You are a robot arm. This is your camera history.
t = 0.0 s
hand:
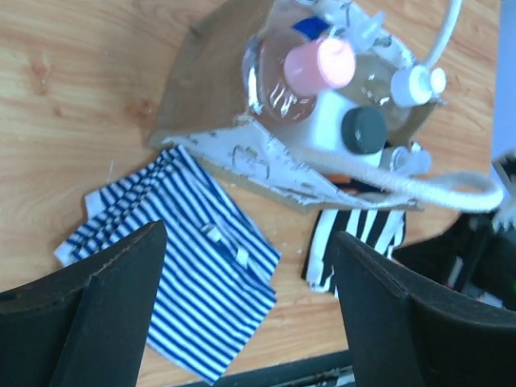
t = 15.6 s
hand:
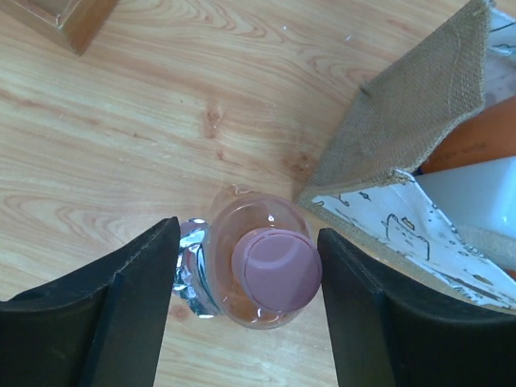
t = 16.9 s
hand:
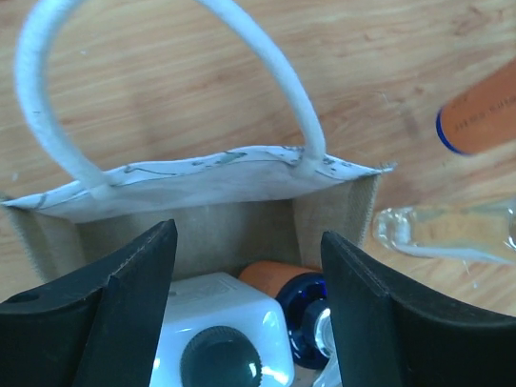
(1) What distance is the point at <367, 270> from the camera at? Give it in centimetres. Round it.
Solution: about 10cm
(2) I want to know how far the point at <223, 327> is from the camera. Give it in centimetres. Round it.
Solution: about 17cm
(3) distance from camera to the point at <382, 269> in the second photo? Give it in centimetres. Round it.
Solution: about 10cm
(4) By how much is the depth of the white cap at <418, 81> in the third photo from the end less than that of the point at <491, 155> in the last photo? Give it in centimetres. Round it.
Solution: 14cm
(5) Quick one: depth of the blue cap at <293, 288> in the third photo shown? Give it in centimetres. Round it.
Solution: about 22cm
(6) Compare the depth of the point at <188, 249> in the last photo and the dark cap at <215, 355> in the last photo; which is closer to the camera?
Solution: the dark cap at <215, 355> in the last photo
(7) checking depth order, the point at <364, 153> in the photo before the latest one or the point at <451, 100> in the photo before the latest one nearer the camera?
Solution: the point at <451, 100> in the photo before the latest one
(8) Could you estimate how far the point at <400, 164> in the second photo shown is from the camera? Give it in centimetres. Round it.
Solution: about 20cm
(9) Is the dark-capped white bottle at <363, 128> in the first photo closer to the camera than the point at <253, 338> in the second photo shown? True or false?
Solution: true
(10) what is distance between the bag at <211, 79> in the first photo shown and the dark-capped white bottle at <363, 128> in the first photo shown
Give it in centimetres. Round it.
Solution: about 11cm
